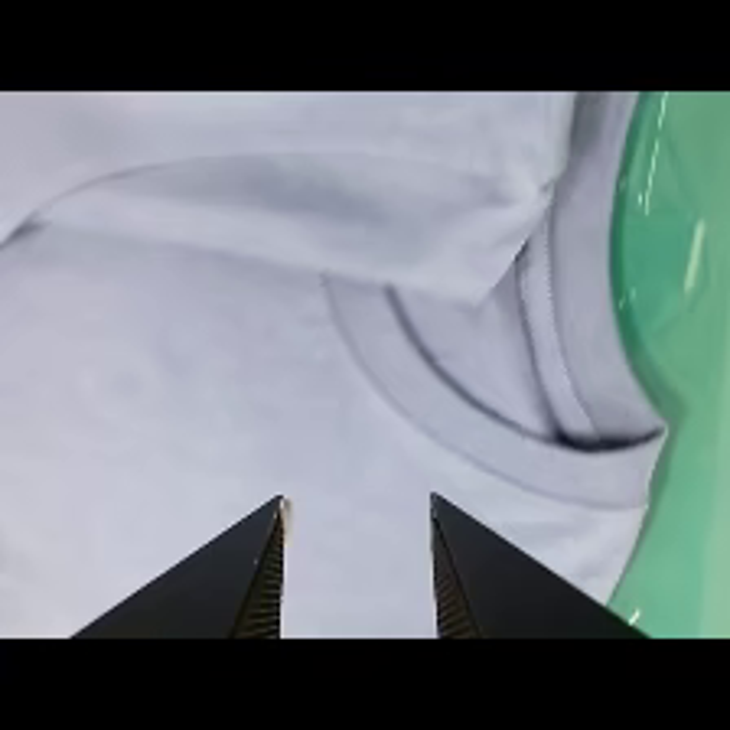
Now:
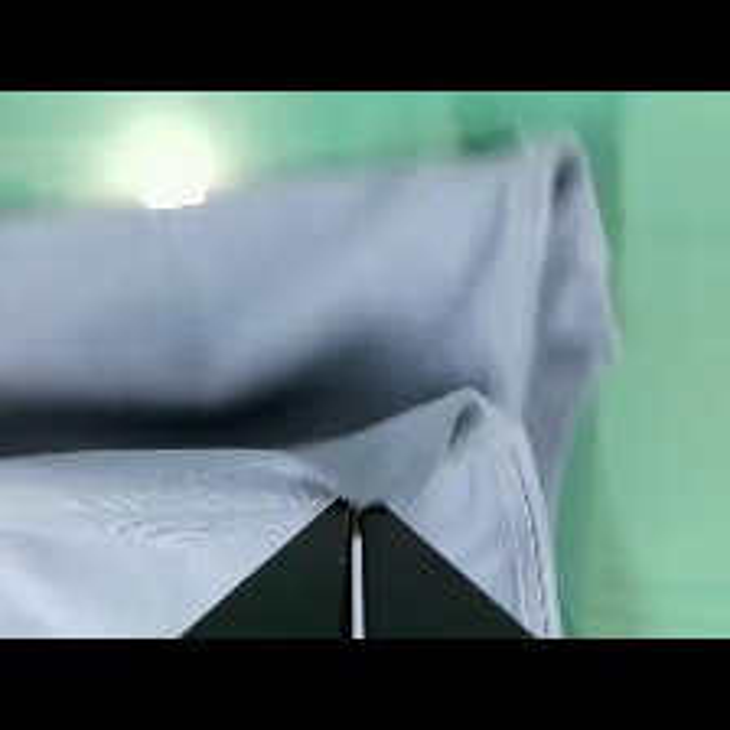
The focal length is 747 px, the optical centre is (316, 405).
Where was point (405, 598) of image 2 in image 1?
on the gripper
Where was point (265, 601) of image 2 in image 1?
on the gripper
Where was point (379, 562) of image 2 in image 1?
on the gripper
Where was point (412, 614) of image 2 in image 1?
on the gripper
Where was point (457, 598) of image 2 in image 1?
on the gripper
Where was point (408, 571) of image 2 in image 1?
on the gripper
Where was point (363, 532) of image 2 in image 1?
on the gripper
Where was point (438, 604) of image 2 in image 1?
on the gripper
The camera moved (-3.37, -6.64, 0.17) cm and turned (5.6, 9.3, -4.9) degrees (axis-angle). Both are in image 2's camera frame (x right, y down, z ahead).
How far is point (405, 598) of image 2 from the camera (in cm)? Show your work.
Same point in image 1: it moves with the camera, so can't triangulate
Depth ≈ 11.7 cm
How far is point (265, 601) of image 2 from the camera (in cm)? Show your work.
Same point in image 1: it moves with the camera, so can't triangulate
Depth ≈ 11.5 cm
